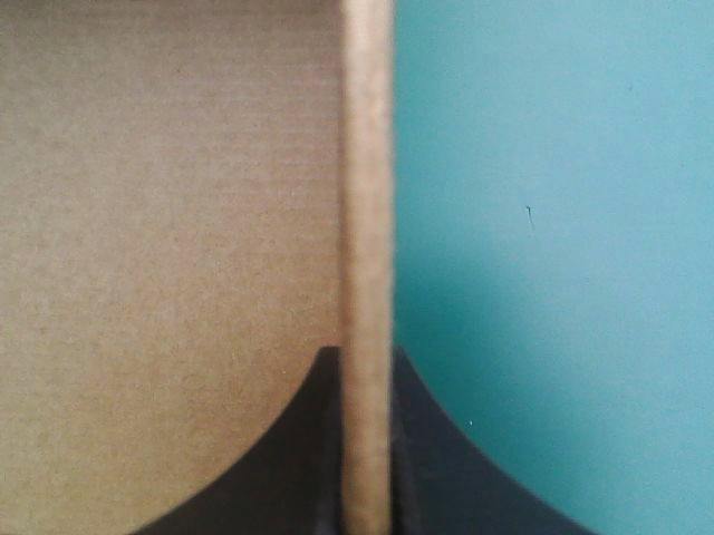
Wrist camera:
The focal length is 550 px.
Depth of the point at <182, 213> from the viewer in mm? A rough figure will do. Approx. 152 mm
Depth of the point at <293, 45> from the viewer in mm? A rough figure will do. Approx. 145 mm
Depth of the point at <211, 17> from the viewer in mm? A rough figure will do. Approx. 148 mm
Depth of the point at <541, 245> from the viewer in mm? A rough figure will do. Approx. 304 mm
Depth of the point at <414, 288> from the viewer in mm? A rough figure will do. Approx. 319 mm
